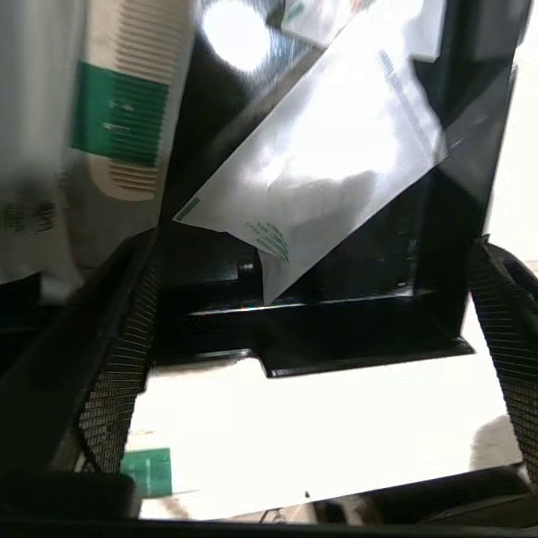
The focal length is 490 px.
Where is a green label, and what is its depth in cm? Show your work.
Pixel: (122, 101)
Opposite edges: (107, 156), (125, 75)
Size in the image = √((125 − 107)² + (156 − 75)²) = 83 px
Actual size ≈ 2.8 cm
Distance from the camera = focal length × actual size / size in the image = 490 × 2.8 / 83 = 16.5 cm
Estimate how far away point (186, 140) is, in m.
0.179
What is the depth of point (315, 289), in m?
0.214
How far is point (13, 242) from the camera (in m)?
0.175
